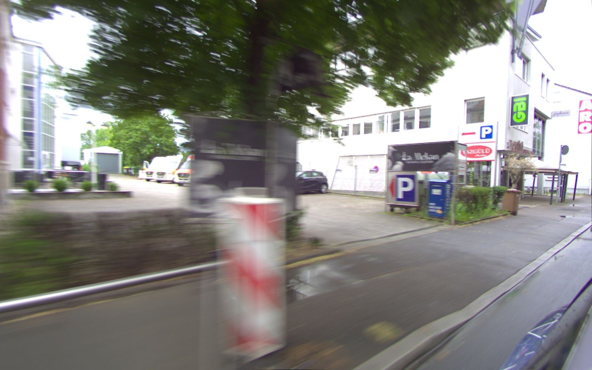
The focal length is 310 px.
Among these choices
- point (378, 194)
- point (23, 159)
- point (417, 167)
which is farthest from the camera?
point (23, 159)

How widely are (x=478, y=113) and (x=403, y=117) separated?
634 cm

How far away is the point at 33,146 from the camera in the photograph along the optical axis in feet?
72.6

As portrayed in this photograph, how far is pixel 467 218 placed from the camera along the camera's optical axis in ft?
32.8

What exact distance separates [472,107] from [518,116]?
205 inches

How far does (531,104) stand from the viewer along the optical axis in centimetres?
2146

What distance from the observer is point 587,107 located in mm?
33444

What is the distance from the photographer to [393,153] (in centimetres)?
1123

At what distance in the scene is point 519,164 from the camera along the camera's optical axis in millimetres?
17929

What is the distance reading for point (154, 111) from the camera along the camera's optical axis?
231 inches

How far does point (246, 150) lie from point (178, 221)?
143 centimetres

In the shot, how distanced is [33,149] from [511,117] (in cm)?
3226

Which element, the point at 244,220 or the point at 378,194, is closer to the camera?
the point at 244,220

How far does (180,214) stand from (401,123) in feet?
73.5

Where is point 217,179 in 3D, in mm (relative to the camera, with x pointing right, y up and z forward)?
(-1117, 29, 4612)

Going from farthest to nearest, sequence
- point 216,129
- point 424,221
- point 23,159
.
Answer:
point 23,159
point 424,221
point 216,129

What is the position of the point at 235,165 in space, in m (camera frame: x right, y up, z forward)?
(-0.86, 0.23, 4.64)

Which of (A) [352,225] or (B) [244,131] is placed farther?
(A) [352,225]

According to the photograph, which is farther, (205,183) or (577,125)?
(577,125)

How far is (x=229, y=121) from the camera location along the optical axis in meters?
4.57

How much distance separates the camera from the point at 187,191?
457 cm

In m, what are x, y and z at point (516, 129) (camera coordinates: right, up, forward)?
(14.28, 3.14, 19.42)

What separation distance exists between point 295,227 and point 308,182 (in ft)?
36.0
